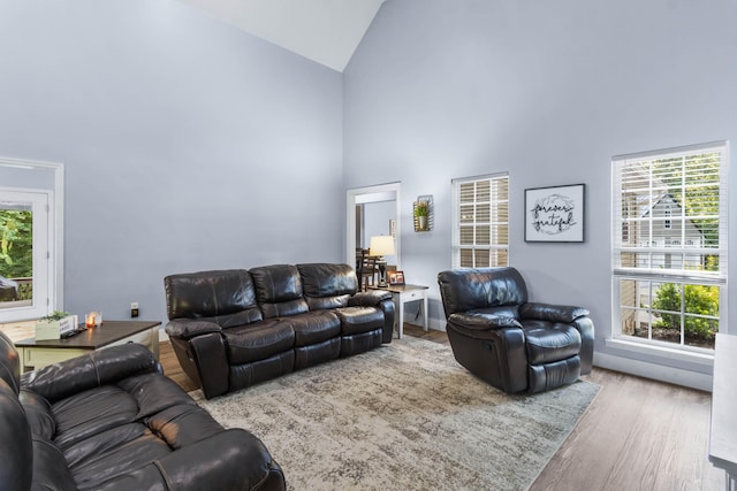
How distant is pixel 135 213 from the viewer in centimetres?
432

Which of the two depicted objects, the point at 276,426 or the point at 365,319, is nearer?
the point at 276,426

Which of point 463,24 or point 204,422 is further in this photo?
point 463,24

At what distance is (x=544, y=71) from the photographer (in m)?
4.02

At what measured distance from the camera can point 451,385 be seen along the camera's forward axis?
3.20 metres

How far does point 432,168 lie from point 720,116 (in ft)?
9.49

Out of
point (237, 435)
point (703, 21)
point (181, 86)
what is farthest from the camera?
point (181, 86)

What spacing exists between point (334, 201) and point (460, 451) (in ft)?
15.6

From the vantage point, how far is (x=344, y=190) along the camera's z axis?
6.46 meters

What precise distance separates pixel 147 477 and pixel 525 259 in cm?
407

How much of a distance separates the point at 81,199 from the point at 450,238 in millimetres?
4350

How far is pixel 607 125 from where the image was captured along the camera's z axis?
360 cm

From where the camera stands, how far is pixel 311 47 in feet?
19.2

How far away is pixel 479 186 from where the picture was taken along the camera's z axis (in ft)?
15.6

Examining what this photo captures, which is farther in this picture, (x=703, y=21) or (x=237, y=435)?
(x=703, y=21)

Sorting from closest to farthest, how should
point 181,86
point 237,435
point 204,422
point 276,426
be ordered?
1. point 237,435
2. point 204,422
3. point 276,426
4. point 181,86

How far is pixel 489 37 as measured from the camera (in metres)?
4.46

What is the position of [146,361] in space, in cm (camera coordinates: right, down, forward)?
(-135, 71, 224)

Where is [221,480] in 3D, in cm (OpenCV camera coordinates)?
(-43, 69, 109)

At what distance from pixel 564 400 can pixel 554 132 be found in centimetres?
270

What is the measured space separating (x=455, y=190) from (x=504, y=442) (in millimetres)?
3284

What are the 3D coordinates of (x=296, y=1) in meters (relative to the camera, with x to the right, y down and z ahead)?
(-1.02, -3.45, 5.21)

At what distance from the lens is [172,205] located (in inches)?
181
